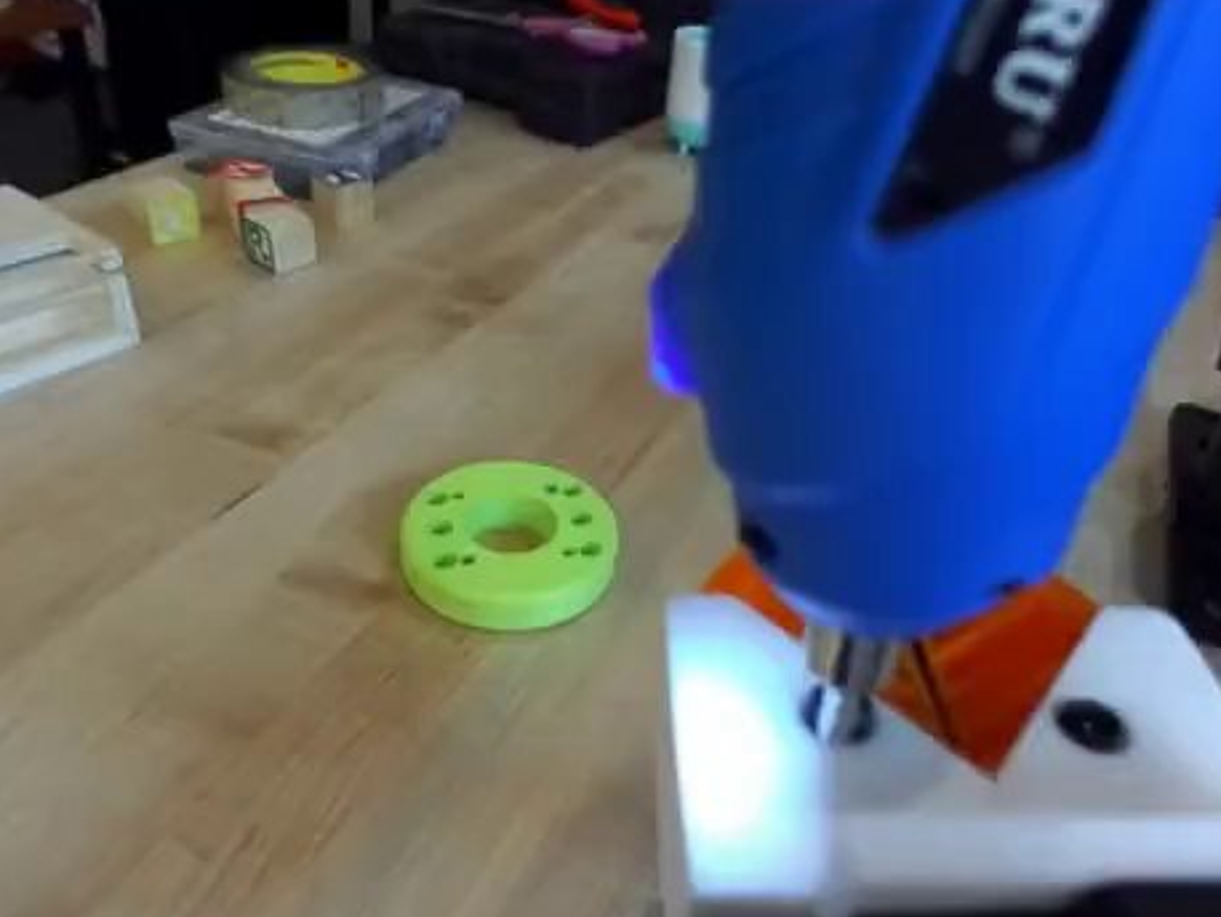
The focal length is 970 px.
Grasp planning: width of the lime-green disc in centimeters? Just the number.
8.5
